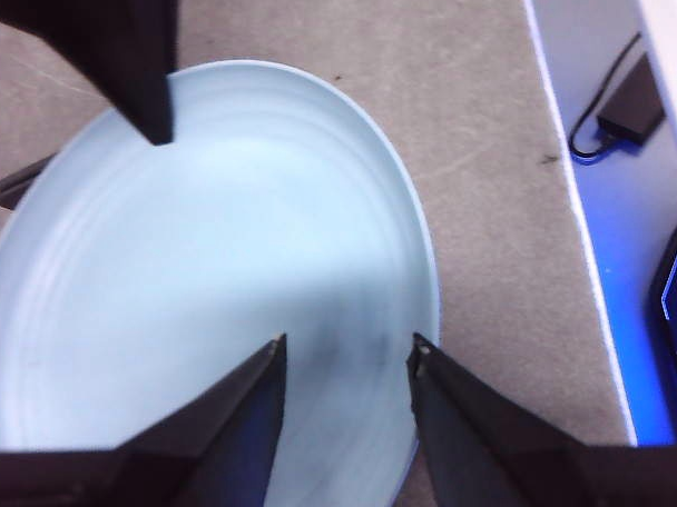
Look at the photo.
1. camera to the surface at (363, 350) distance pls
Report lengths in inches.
6.3
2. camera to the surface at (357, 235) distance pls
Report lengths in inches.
6.7
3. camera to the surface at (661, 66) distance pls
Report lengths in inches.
10.2
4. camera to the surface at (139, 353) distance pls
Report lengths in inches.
7.5
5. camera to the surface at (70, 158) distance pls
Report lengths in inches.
8.0
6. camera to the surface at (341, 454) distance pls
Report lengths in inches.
6.1
